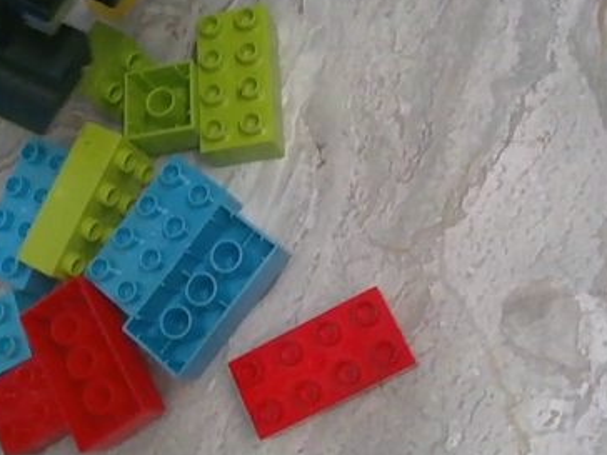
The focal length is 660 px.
point-to-point distance the single red brick seen at (322, 360)–the surface at (599, 142): 0.14m.
camera-to-single red brick seen at (322, 360) distance: 0.24m.
depth at the surface at (492, 209): 0.26m.
the surface at (597, 417) camera range: 0.23m.
camera range to the surface at (589, 367): 0.23m.
the surface at (32, 227) depth value: 0.27m.
the surface at (599, 142) depth estimate: 0.25m.
